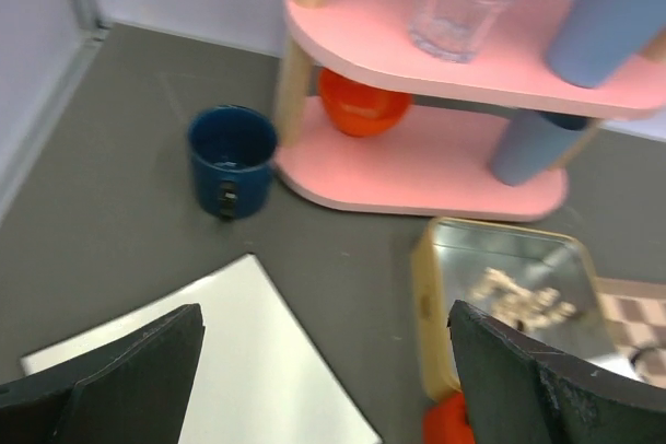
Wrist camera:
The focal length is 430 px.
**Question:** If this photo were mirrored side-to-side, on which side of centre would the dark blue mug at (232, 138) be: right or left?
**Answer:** right

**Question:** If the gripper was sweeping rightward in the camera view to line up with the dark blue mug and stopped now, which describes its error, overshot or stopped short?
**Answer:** overshot

